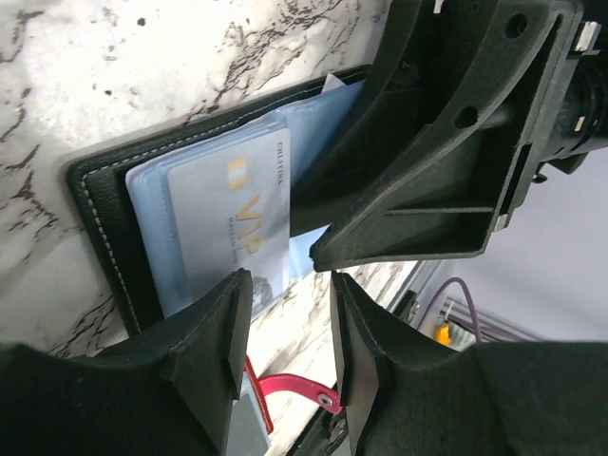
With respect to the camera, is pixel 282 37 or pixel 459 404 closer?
pixel 459 404

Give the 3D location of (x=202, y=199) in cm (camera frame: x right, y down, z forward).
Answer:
(-3.5, -1.1, 12.5)

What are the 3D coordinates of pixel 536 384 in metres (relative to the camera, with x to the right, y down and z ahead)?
(0.019, 0.013, 0.031)

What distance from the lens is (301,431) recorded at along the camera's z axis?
0.341m

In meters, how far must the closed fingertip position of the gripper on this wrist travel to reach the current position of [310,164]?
0.057

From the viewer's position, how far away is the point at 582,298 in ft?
1.882

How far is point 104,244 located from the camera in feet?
0.357

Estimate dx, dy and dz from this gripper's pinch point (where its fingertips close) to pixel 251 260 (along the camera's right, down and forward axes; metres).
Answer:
(-0.017, -0.007, 0.012)

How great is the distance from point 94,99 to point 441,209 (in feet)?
0.424

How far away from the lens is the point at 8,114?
0.275 feet

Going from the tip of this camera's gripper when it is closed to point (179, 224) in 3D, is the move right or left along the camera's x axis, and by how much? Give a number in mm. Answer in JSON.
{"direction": "left", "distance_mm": 35}

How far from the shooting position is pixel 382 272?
1.171ft

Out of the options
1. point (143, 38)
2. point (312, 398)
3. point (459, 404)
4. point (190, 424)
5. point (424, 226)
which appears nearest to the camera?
point (459, 404)

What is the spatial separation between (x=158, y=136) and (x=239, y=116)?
0.103 feet

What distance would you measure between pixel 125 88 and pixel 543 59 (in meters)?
0.136

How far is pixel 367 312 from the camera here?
9.8 centimetres

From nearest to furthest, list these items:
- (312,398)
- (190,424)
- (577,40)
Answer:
(190,424) < (577,40) < (312,398)

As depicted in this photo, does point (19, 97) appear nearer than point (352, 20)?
Yes

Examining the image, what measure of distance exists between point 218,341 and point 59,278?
53mm

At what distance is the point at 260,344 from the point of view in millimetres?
218

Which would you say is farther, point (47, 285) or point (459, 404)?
point (47, 285)

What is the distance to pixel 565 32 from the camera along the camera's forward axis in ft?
0.404

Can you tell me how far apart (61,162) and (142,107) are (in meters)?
0.027

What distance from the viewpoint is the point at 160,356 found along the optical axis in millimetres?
66

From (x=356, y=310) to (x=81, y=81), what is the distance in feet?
0.302

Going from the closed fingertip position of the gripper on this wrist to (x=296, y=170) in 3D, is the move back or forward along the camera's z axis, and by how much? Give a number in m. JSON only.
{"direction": "forward", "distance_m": 0.019}

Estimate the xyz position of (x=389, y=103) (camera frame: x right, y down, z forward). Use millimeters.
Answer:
(39, -60, 173)
